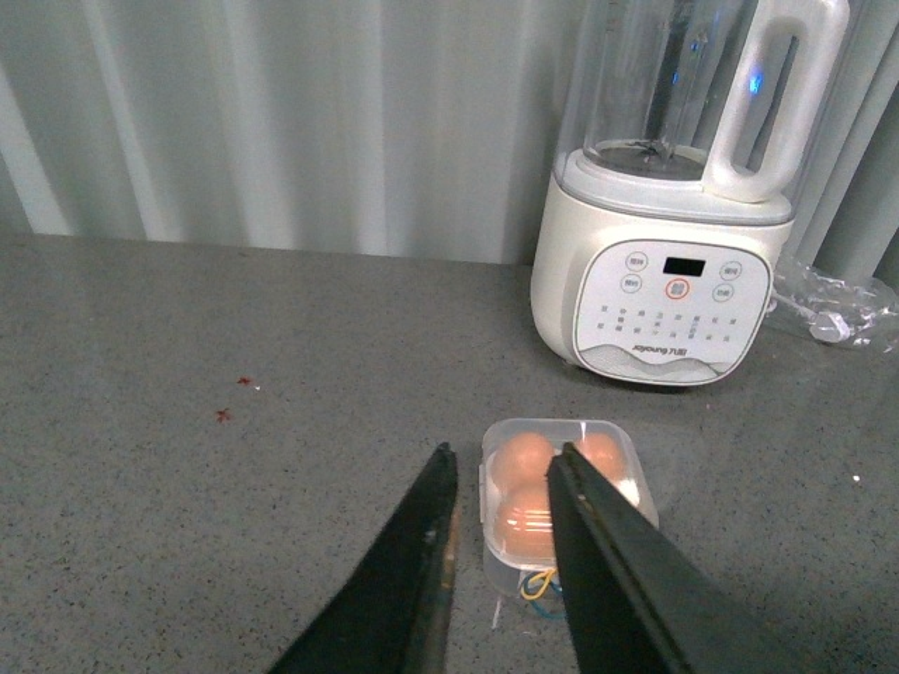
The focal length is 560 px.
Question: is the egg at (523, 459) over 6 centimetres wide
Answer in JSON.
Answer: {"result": false}

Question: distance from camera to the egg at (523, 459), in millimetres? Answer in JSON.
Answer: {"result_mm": 348}

